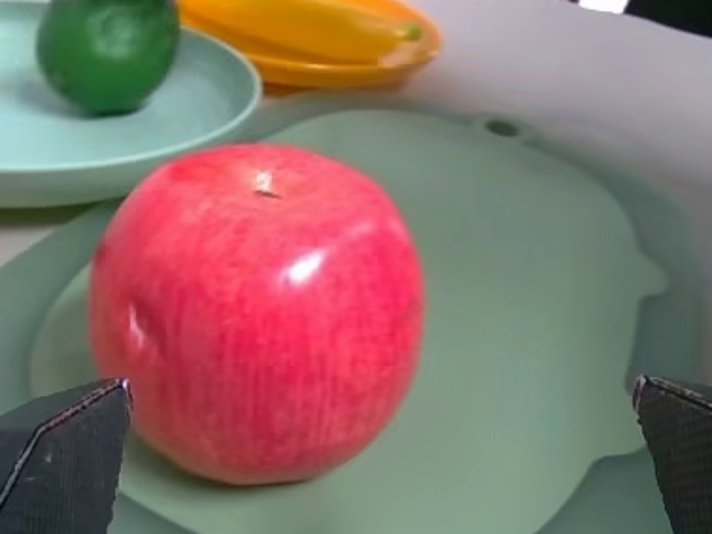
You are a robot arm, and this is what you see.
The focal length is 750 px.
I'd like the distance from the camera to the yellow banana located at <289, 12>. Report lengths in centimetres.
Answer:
Its depth is about 47.9 centimetres.
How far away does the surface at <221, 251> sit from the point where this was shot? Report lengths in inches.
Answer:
The surface at <221, 251> sits about 5.6 inches away.
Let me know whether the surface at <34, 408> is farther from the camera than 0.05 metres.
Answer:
Yes
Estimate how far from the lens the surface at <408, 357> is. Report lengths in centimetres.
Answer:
About 16.4 centimetres.
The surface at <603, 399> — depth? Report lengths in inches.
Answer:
It's roughly 8.8 inches from the lens.
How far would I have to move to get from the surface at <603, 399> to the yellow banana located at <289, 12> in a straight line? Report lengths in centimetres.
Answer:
That's roughly 34.3 centimetres.
